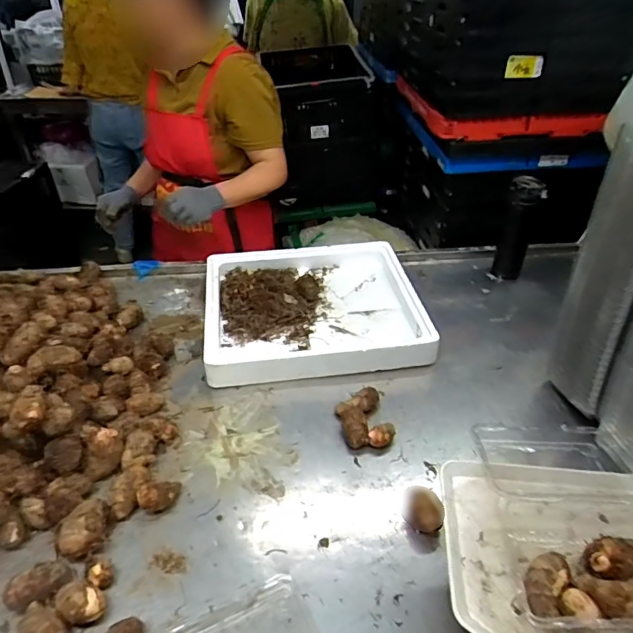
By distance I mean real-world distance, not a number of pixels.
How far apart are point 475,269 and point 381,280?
0.22 metres

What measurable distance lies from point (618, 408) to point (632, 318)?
0.14 meters

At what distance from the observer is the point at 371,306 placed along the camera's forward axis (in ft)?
3.60

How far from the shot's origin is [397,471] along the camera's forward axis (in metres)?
0.78

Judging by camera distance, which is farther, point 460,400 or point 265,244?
point 265,244

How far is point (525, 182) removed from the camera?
100.6cm

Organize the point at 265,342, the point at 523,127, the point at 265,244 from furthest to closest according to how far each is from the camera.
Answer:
the point at 265,244 > the point at 523,127 > the point at 265,342

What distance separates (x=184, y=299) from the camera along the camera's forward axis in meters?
1.18

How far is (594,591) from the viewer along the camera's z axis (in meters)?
0.49

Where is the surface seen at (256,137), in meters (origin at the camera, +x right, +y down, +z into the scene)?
(-0.149, -0.444, 1.233)

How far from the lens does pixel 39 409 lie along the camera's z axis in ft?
2.33

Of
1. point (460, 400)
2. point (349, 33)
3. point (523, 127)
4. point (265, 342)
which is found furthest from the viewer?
point (349, 33)

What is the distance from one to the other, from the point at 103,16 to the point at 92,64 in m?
0.26

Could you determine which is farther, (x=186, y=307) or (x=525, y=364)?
(x=186, y=307)

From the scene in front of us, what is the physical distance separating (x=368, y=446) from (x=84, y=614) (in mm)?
446

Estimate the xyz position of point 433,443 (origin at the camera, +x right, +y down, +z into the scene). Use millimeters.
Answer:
(193, 209, 818)

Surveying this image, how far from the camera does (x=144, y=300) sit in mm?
1178

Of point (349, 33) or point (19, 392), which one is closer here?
point (19, 392)

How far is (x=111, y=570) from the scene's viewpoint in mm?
647

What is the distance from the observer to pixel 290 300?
1067 millimetres

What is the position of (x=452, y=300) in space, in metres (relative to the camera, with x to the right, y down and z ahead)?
(0.315, -0.038, 1.149)

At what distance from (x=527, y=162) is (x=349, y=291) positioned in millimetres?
488

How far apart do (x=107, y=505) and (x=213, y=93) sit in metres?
0.94
